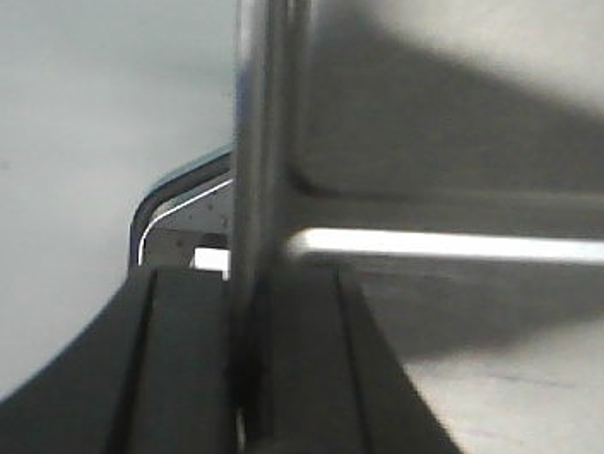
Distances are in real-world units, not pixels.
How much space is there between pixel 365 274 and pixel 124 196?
2.991 feet

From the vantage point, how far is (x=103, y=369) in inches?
3.77

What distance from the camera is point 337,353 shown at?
104mm

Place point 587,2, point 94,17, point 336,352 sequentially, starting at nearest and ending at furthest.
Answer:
1. point 336,352
2. point 587,2
3. point 94,17

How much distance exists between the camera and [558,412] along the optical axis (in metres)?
0.166

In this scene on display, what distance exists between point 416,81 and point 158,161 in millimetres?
905

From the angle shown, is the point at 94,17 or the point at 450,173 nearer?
the point at 450,173

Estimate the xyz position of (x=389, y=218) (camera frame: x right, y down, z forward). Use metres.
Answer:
(0.015, -0.002, 0.145)

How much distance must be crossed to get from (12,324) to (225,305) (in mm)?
1005

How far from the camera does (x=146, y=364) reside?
10.3 centimetres

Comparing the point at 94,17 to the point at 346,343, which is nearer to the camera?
the point at 346,343

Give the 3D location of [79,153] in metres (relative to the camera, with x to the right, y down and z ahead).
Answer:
(-0.263, -0.086, 0.983)

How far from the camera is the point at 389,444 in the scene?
8.8 centimetres

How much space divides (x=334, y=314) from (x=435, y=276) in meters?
0.041

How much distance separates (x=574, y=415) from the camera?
16.7cm

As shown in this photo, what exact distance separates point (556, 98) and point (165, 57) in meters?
0.889

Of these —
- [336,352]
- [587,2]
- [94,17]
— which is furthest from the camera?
[94,17]

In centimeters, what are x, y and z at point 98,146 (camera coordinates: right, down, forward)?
(-24.1, -9.4, 98.3)

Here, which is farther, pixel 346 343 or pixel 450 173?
pixel 450 173

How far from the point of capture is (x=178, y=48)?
3.212 feet

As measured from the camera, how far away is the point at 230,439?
0.306 feet

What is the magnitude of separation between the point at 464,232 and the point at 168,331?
0.057 m

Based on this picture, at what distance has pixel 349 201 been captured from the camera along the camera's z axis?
142 millimetres
